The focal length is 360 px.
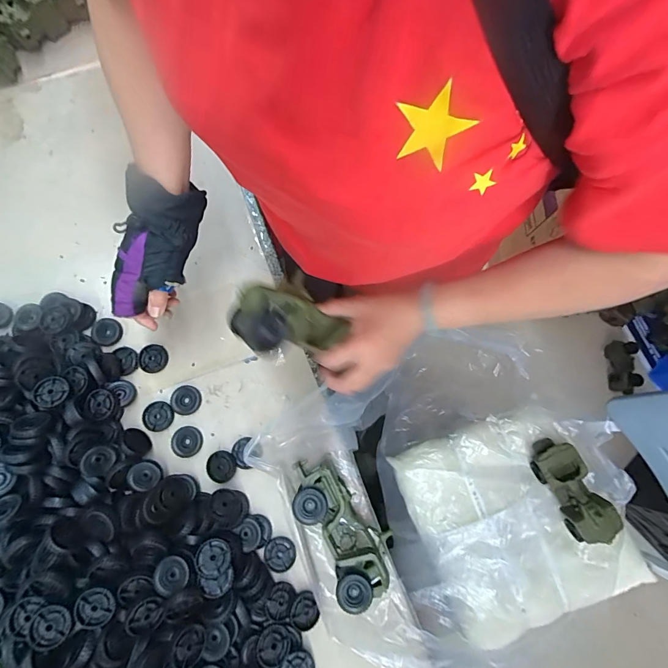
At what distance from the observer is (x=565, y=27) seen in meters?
0.138

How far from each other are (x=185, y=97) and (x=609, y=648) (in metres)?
2.079

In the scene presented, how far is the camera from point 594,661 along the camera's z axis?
134.9 cm

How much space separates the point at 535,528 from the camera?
2.346 feet

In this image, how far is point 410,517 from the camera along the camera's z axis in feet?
2.465

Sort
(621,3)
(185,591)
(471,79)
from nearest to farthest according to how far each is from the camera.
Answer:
(621,3), (471,79), (185,591)

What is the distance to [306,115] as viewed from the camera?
18.7cm

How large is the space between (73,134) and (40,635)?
30.10 inches

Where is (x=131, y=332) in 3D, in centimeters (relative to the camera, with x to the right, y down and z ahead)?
(-32.2, -0.2, 57.3)

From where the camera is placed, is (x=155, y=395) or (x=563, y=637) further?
(x=563, y=637)

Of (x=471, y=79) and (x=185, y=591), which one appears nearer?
(x=471, y=79)

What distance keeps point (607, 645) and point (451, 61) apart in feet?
6.630

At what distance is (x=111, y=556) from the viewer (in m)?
0.443

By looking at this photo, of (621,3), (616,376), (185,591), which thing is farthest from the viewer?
(616,376)

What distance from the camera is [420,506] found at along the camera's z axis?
73.7 centimetres

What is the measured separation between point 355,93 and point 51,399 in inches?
22.23

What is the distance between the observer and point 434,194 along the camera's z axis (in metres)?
0.208

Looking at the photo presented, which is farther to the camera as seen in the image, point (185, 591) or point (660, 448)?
point (660, 448)

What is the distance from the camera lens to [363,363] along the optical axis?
1.326ft

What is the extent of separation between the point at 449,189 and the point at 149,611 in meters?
0.559

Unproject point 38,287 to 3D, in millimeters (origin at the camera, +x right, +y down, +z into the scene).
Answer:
(-482, -75, 588)

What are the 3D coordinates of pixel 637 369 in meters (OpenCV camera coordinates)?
(1.100, 0.130, 1.308)

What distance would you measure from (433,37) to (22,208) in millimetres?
767
